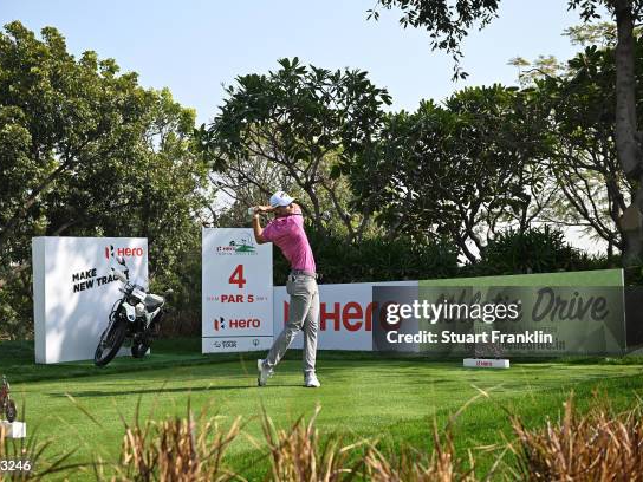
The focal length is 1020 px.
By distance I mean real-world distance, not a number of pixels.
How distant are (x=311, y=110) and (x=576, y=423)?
929 inches

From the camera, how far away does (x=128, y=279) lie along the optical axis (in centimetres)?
1700

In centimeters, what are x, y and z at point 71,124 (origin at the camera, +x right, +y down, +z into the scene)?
(-853, -397, 3454)

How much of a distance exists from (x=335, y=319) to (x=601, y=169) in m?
12.1

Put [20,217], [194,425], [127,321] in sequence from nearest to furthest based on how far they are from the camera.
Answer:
1. [194,425]
2. [127,321]
3. [20,217]

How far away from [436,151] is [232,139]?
5639mm

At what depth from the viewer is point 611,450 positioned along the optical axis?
143 inches

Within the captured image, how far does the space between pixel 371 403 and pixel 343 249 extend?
566 inches

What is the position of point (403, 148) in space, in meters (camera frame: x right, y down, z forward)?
(2.19, -2.47, 27.11)

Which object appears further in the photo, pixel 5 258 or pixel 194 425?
pixel 5 258

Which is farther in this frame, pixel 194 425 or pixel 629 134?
pixel 629 134

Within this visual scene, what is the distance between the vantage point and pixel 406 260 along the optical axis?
22388 mm

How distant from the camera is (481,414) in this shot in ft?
25.8

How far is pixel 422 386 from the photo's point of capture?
10633 mm

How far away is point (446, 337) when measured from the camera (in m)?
17.2

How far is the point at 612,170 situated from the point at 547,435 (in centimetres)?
2703

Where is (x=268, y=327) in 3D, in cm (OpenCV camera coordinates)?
(-98, 161, 1883)

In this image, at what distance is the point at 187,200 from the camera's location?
37528mm

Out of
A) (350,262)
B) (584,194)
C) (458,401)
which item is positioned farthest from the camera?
(584,194)

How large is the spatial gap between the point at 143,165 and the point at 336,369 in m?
23.5

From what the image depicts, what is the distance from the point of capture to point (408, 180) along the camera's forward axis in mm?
27989

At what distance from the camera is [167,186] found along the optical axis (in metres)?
36.5
